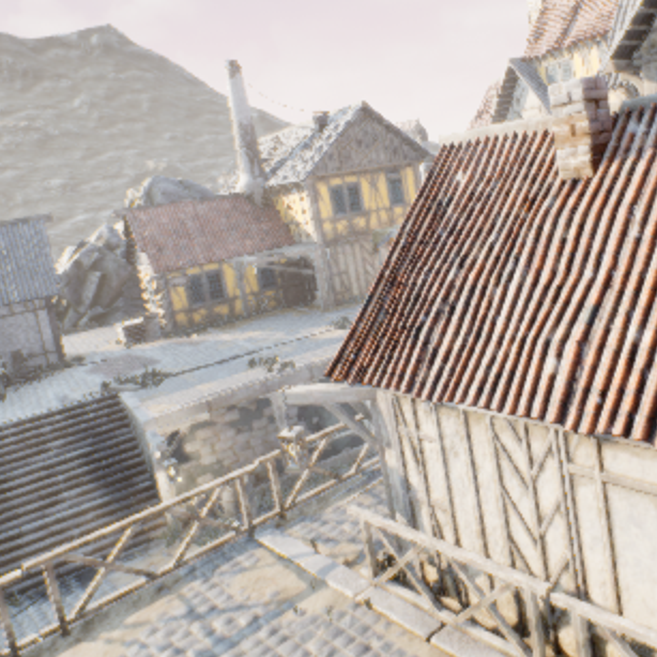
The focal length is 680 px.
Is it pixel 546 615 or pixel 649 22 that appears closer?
pixel 546 615

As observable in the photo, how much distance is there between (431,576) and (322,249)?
2302 centimetres

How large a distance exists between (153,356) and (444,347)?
71.8 ft

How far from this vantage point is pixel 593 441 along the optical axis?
6.34m

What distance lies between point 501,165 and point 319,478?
1473 cm

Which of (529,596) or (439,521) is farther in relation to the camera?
(439,521)

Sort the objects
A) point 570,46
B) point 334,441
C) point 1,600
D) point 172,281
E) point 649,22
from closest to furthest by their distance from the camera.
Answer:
point 1,600
point 649,22
point 334,441
point 570,46
point 172,281

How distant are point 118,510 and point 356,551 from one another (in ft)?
39.1

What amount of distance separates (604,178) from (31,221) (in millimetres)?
27514

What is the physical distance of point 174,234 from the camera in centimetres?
3245

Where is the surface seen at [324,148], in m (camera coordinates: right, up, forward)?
(-0.08, 7.96, 29.88)

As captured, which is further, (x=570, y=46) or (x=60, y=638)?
(x=570, y=46)

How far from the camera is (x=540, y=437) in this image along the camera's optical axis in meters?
6.95

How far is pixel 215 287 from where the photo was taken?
32608 millimetres

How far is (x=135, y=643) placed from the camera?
1013 centimetres

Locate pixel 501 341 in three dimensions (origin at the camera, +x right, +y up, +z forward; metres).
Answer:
(1.99, -0.14, 7.61)

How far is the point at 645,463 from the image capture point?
5.96m

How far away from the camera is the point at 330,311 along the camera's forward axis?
101ft

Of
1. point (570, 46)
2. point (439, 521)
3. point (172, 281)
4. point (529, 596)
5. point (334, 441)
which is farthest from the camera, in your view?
point (172, 281)

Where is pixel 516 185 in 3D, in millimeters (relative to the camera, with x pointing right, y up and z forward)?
(2545, 1935, 8801)

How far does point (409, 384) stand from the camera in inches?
330

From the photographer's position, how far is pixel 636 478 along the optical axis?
609cm

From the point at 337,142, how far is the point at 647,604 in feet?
87.5
